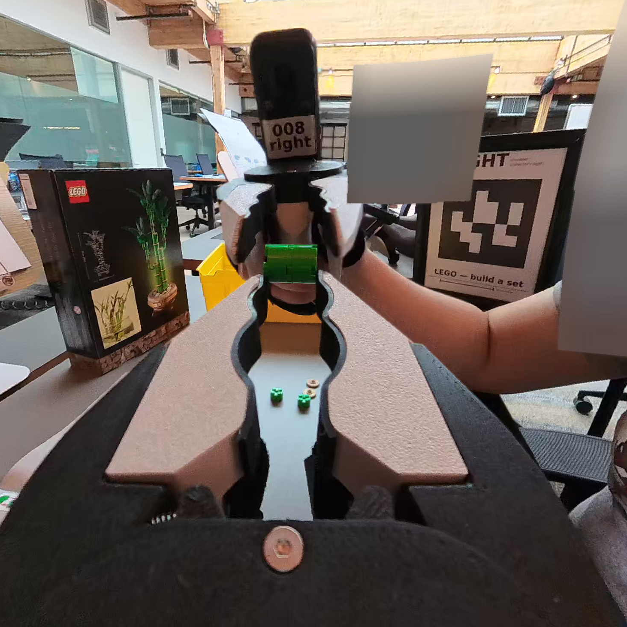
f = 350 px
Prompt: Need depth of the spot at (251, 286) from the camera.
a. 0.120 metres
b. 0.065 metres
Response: a

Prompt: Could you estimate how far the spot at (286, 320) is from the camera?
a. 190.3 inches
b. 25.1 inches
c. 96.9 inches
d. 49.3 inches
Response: b

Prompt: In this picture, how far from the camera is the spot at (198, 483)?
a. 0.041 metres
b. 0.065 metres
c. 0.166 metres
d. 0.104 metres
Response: b

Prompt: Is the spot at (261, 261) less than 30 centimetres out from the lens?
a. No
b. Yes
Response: b

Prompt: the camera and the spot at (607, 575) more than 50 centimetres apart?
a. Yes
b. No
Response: b

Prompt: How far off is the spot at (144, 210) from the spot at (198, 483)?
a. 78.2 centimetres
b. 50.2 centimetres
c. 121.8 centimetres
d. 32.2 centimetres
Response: b

